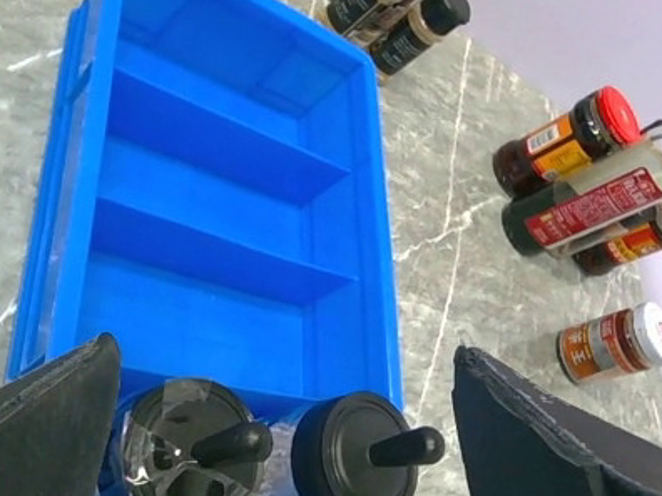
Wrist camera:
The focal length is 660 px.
- What's the z-distance of the point at (x=40, y=388) from the camera?
- 108 mm
- Answer this for the image: the point at (x=380, y=224) closer to the camera than the point at (x=428, y=164)?
- yes
- Does the point at (x=368, y=333) fall at a range of less than 700 mm from the camera?
- yes
